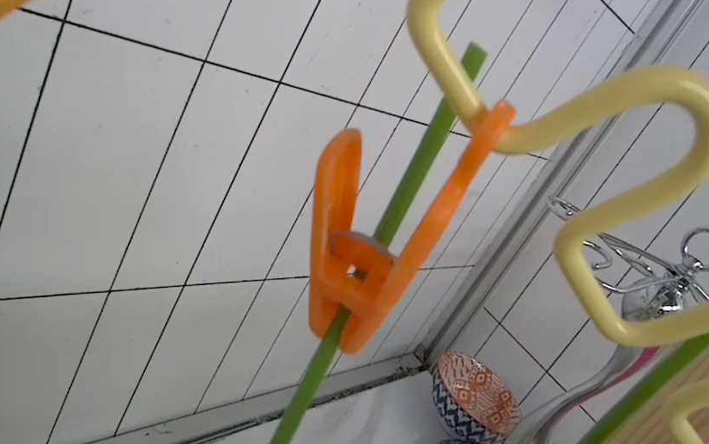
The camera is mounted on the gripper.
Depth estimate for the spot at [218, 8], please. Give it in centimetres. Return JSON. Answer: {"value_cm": 29.5}
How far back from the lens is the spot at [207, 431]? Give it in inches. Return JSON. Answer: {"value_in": 19.8}
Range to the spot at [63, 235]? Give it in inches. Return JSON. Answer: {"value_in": 12.4}
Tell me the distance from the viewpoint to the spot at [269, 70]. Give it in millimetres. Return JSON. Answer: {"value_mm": 343}
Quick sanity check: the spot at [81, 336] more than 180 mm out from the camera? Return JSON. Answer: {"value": true}
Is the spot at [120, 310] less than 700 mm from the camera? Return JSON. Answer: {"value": true}
